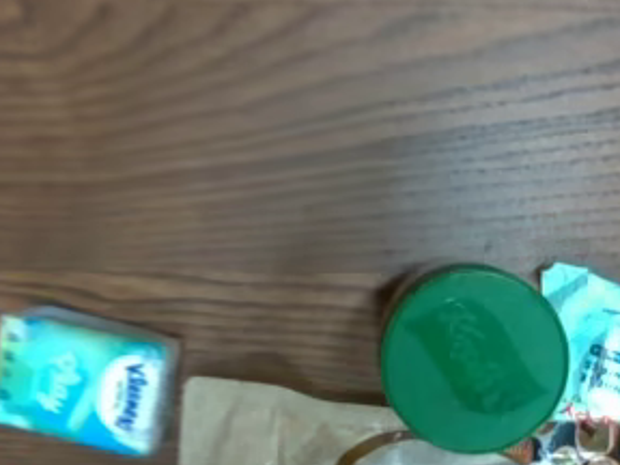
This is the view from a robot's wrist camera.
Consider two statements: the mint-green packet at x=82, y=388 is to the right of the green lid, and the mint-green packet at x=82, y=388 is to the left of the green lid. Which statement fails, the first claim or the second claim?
The first claim.

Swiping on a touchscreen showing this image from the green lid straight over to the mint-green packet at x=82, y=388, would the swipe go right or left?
Left.

